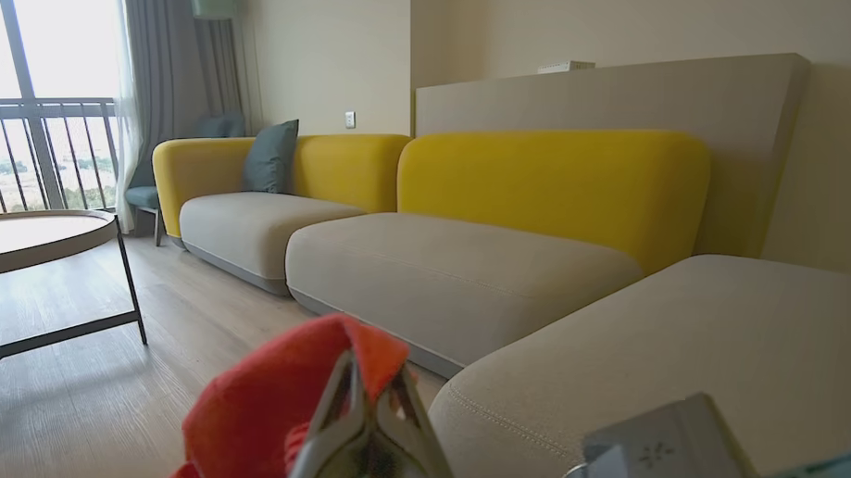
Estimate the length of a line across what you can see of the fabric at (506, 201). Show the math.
Physical size: about 109.0 cm
Edges: (400, 201), (704, 201)
Size in the image = 704 - 400 = 304 px
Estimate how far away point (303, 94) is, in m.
2.868
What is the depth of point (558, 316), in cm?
98.4
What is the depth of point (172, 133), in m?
3.206
